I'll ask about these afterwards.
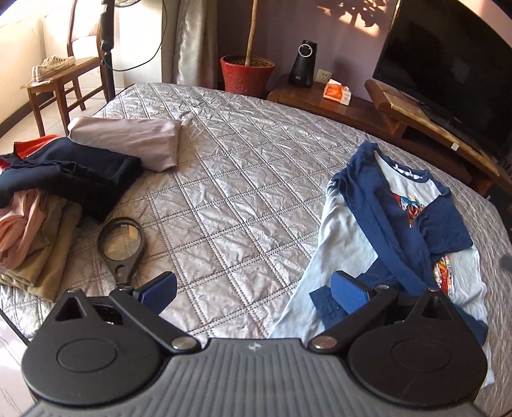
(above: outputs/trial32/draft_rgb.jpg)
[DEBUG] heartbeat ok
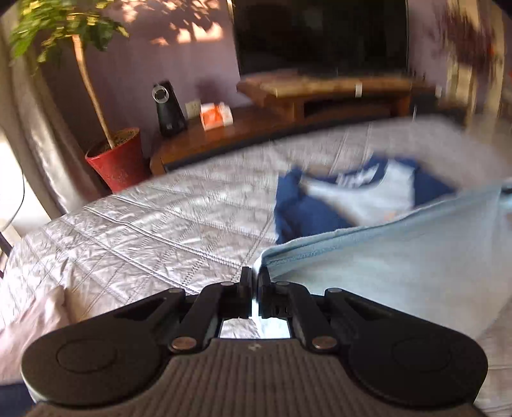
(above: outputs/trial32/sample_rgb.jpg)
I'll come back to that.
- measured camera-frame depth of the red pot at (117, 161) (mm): 747
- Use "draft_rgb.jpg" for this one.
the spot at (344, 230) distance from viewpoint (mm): 304
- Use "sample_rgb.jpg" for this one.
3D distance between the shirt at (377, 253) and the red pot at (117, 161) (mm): 850
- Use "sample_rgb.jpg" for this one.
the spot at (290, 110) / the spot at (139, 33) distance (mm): 832
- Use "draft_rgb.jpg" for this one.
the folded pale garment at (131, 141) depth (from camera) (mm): 310
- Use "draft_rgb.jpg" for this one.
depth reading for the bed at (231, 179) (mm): 342
